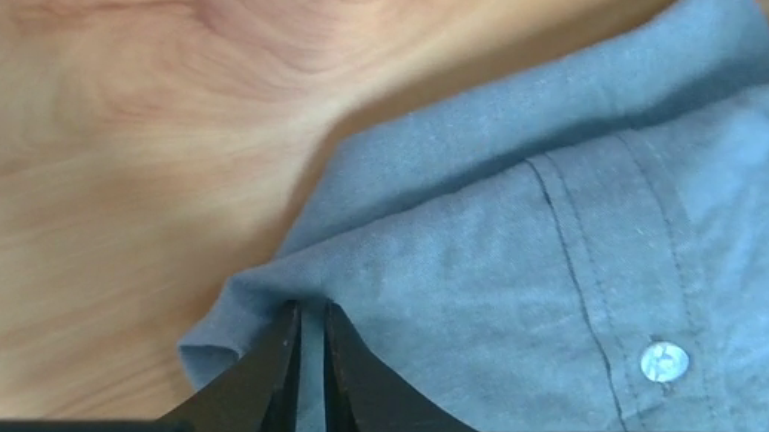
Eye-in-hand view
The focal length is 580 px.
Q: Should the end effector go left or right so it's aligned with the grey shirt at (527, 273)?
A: The grey shirt at (527, 273) is positioned to the gripper's right.
